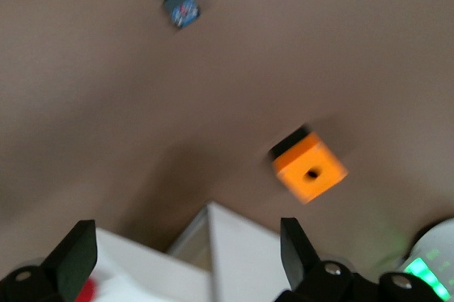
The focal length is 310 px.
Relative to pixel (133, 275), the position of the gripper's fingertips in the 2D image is higher.
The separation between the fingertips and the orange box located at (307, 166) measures 33.8 cm.
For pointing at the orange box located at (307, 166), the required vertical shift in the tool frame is down.
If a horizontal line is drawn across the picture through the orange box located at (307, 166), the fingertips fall below it.
